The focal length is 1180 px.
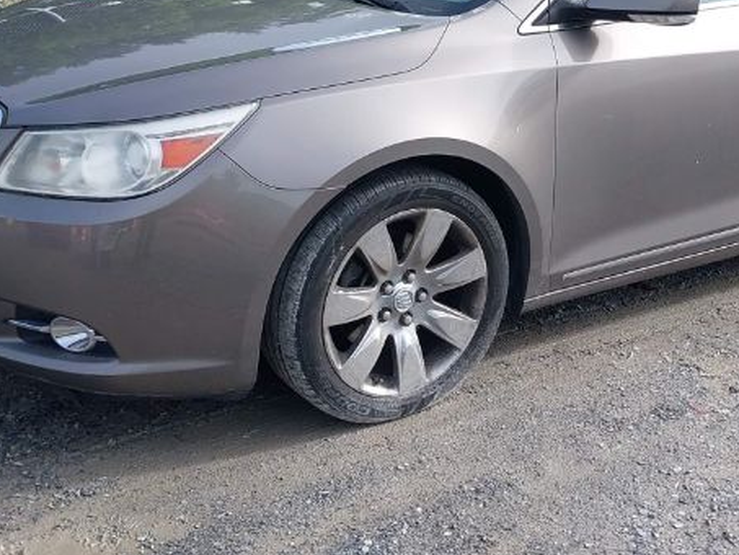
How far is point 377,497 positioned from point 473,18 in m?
1.41

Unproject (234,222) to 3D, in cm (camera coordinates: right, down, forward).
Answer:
(-35, -14, 305)

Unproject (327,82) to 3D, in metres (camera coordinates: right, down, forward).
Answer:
(-0.12, -0.53, 3.19)

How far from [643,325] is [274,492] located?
5.53 ft

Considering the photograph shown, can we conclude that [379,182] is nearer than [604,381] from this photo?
Yes

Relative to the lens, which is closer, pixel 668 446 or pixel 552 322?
pixel 668 446

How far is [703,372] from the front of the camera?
3.96m

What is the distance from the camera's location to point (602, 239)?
380cm

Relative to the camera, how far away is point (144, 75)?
3149 millimetres

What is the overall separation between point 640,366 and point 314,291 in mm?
1319

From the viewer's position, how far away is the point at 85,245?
2.97 metres

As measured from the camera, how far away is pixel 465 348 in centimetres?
365

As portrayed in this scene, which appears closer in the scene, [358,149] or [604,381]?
[358,149]

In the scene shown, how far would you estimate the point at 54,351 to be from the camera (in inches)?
124

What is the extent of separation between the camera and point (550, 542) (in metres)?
3.03

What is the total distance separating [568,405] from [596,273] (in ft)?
1.48

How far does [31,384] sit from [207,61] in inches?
47.6

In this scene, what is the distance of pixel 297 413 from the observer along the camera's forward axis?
11.9 ft

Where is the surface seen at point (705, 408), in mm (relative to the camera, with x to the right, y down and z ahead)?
(1063, 414, 3727)

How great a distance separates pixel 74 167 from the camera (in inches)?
119

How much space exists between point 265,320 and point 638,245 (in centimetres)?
137
